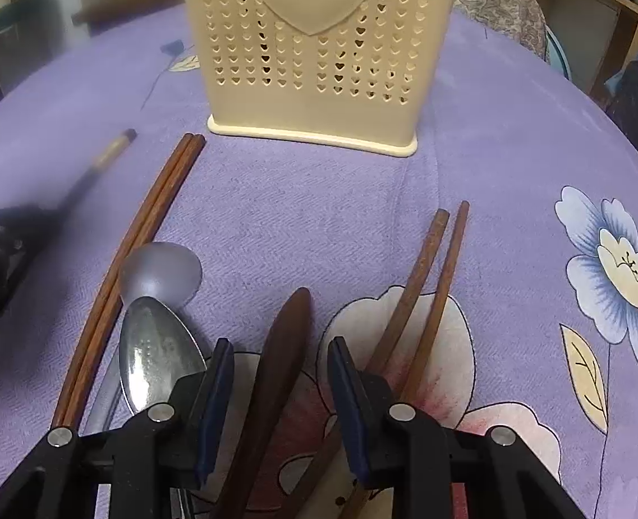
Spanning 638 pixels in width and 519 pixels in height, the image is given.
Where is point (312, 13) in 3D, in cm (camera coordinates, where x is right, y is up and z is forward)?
(0.0, 11.3, 13.0)

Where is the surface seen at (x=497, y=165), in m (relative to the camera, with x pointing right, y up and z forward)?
(0.119, 0.060, 0.200)

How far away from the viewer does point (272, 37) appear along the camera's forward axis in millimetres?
145

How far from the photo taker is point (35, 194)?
16.4 centimetres

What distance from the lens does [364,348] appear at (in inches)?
5.10

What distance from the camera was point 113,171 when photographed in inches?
6.94

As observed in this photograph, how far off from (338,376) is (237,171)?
0.13 m

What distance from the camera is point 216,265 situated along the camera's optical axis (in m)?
0.15

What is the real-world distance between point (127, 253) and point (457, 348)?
0.15 meters

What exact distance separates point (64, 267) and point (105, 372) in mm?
64

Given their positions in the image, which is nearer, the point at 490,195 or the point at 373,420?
the point at 373,420

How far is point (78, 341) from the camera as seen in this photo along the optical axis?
0.12m

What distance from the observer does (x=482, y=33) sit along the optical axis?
0.36 metres

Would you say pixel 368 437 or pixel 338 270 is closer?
pixel 368 437

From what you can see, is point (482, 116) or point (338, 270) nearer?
point (338, 270)

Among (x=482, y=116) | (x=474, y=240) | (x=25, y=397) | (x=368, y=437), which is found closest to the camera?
(x=368, y=437)

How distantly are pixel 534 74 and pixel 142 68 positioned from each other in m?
0.43

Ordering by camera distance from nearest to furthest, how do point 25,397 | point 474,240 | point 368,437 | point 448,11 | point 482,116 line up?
point 368,437, point 25,397, point 448,11, point 474,240, point 482,116

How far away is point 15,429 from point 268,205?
0.536 ft

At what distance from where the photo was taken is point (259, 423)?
0.11 meters

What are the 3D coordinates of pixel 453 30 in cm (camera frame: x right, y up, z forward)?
(18.4, 29.3, 35.1)

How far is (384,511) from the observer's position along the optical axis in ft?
0.31

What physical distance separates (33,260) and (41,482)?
0.470 feet
